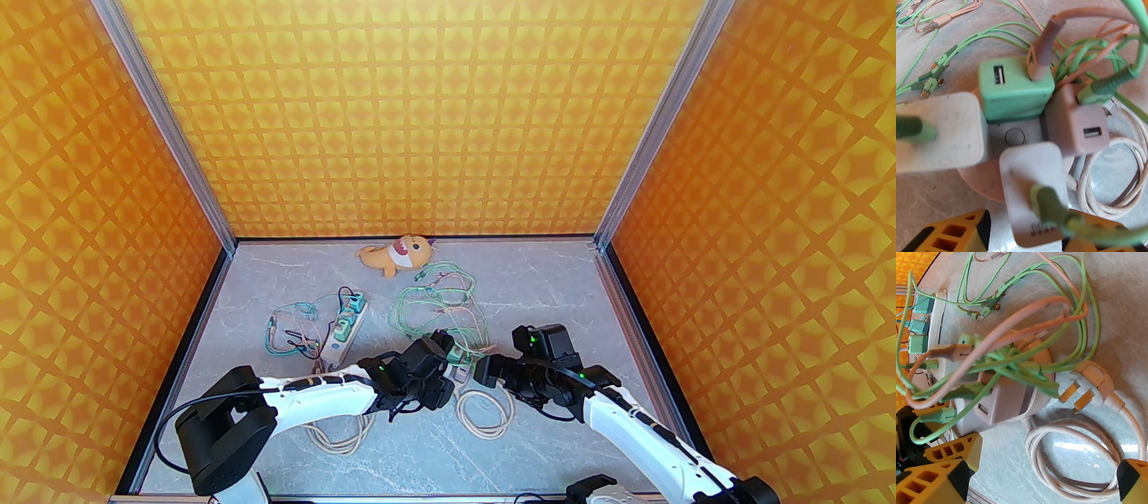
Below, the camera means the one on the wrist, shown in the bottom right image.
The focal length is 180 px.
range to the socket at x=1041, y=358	0.16 m.
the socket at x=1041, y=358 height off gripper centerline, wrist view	Up 0.03 m.
